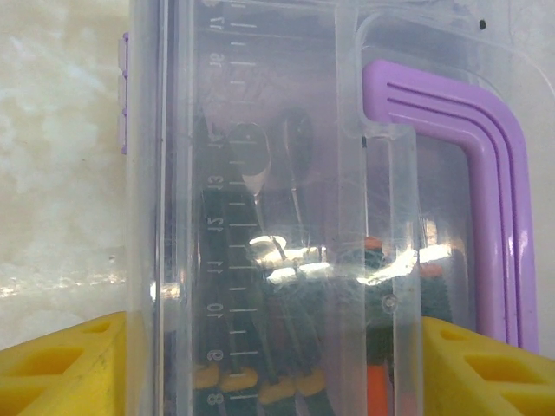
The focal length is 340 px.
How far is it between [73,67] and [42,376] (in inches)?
7.16

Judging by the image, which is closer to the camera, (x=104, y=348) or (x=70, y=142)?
(x=104, y=348)

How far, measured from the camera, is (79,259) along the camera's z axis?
18.5 cm

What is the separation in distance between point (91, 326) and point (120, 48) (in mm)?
150

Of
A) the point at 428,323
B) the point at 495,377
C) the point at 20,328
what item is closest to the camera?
the point at 495,377

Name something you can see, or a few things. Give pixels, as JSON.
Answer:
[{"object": "purple handle", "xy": [486, 174]}, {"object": "lid", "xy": [286, 130]}]

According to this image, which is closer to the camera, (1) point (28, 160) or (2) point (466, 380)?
(2) point (466, 380)

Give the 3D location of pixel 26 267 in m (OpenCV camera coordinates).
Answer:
(-0.129, 0.030, 0.178)

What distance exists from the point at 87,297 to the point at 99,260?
2.1 cm

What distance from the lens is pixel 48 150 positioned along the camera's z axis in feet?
0.602

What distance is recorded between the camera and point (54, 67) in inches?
7.31

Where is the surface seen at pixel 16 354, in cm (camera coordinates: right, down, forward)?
(-5.3, 3.0, 7.1)

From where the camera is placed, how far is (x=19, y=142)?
0.180 m

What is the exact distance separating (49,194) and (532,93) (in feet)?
1.066

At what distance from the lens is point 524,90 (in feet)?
0.800

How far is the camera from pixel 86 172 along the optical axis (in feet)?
0.618

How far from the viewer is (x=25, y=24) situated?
0.604 feet

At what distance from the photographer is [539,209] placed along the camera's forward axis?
25.6 centimetres
